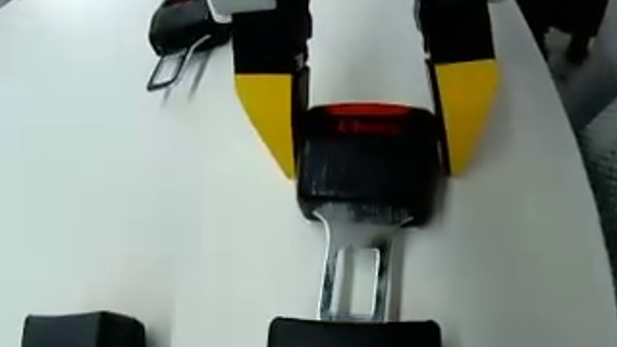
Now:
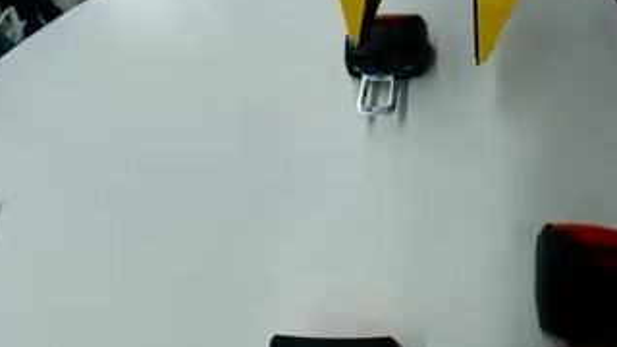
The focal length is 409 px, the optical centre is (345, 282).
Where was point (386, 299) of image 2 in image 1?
[143, 274]
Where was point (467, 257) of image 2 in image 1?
[224, 221]
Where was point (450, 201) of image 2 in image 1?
[218, 165]
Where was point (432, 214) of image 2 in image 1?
[198, 181]
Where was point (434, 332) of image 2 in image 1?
[183, 305]
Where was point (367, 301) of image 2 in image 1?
[128, 277]
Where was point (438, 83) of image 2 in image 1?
hidden
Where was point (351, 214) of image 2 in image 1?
[128, 192]
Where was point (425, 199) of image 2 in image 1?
[194, 166]
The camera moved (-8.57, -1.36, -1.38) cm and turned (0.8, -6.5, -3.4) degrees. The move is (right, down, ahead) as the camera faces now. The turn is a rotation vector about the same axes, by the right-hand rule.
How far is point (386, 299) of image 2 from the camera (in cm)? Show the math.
Same point in image 1: (143, 274)
Lens distortion: too large to triangulate
Depth ≈ 18.3 cm
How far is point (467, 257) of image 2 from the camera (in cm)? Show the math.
Same point in image 1: (224, 221)
Lens distortion: small
Corrected for the turn = (224, 221) rotated by (-0.8, 6.5, 3.4) degrees = (277, 223)
Disparity in x = 277 − 467 = -190 px
Pixels from centre = 277 − 345 = -68 px
Depth = (focal length × move right − pixels from centre × move ahead) ÷ disparity = (409 × (-8.57) − (-68) × (-1.38)) ÷ (-190) = (-3505.13 − 93.84) ÷ (-190) = -3598.97 ÷ (-190) = 18.9 cm
